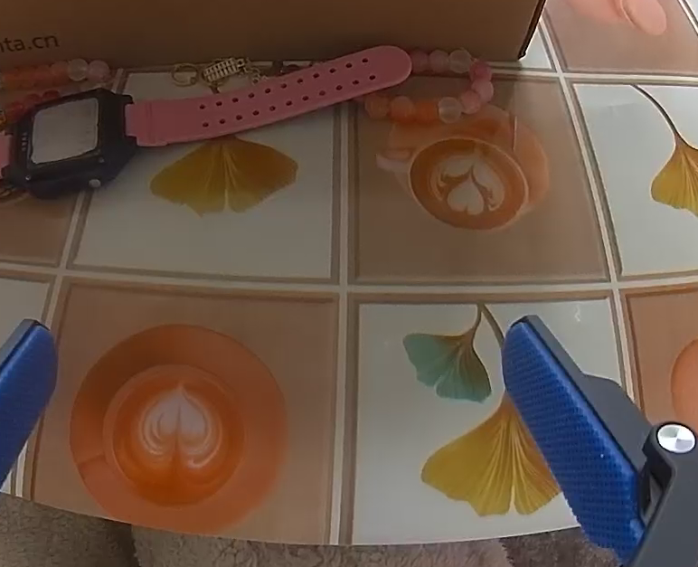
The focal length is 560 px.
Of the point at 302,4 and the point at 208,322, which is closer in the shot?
the point at 208,322

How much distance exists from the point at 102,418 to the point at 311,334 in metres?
0.058

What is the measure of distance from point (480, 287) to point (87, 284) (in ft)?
0.356

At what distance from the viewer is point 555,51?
19.2 centimetres

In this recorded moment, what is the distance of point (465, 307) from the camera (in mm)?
148

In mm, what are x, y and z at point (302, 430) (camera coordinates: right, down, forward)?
(-11, 36, 132)

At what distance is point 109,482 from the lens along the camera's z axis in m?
0.123

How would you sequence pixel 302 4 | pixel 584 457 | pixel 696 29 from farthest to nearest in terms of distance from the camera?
pixel 696 29
pixel 302 4
pixel 584 457

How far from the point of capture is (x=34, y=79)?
177mm

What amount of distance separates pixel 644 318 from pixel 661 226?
0.034 meters

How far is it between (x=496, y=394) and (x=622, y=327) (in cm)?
4.5

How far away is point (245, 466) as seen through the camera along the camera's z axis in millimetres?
128

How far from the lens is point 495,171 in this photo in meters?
0.167

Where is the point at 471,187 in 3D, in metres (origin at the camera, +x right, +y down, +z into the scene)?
(0.037, -0.028, 0.164)

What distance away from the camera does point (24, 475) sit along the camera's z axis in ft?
0.392

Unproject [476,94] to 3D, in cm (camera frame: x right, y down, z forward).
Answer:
(4.5, -6.3, 18.0)

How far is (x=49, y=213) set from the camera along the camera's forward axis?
150 mm

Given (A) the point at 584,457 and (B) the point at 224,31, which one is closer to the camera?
(A) the point at 584,457

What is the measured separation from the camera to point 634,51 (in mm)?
196

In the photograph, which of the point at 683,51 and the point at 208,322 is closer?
the point at 208,322

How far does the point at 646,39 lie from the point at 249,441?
0.219 m

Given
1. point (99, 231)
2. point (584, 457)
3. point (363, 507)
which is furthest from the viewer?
point (99, 231)

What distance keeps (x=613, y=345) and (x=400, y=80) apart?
11.0cm
